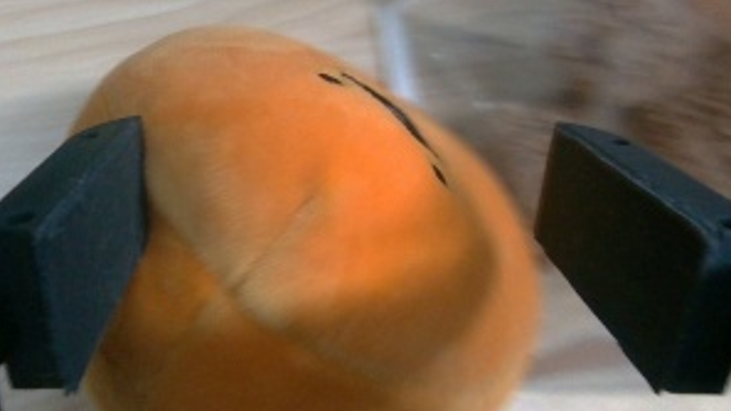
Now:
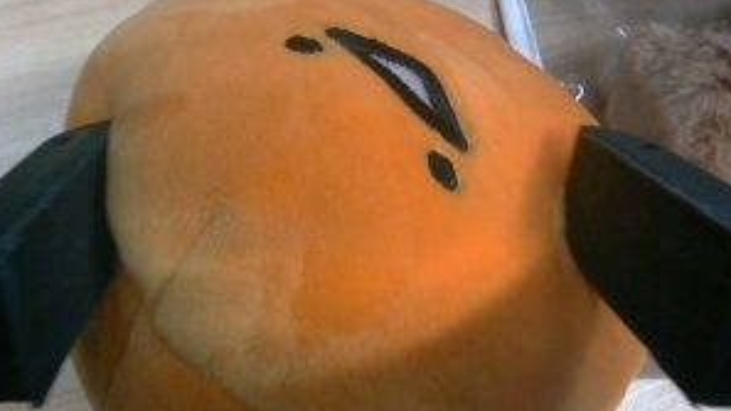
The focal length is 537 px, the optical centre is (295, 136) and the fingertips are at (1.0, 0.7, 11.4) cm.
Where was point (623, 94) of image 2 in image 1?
[486, 154]
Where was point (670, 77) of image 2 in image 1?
[514, 144]
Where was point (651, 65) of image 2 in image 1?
[501, 133]
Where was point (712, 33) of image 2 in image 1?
[542, 110]
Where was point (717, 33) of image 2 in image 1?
[547, 111]
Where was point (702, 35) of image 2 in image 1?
[536, 112]
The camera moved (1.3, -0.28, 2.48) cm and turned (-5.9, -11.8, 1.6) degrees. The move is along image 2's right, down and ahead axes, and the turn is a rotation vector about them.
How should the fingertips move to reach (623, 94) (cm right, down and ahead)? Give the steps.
Same point in image 1: (486, 154)
Lens distortion: small
Without the rotation = (486, 154) rotated by (5.9, 11.8, -1.6) degrees = (623, 90)
Disparity in y = 90 − 94 = -4 px, too small to triangulate
Depth ≈ 19.1 cm
Right of the camera = (x − centre x) × depth / focal length = (623 − 295) × 19.1 / 537 = 11.7 cm
Down from the camera = (y − centre y) × depth / focal length = (94 − 136) × 19.1 / 537 = -1.5 cm
Offset = (right, down, depth) − fingertips = (11.7, -1.5, 19.1) − (1.0, 0.7, 11.4) = (10.7, -2.2, 7.7) cm
Would closing now pinch that exact spot? no
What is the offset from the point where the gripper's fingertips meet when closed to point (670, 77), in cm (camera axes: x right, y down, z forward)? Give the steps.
Same point in image 1: (514, 144)
Lens distortion: small, but the parallax is too slight for a reliable depth
Depth ≈ 17.6 cm
Right of the camera ≈ 12.5 cm
Down from the camera ≈ -2.0 cm
Offset = (right, down, depth) − fingertips = (12.5, -2.0, 17.6) − (1.0, 0.7, 11.4) = (11.5, -2.7, 6.2) cm
Would closing now pinch that exact spot? no
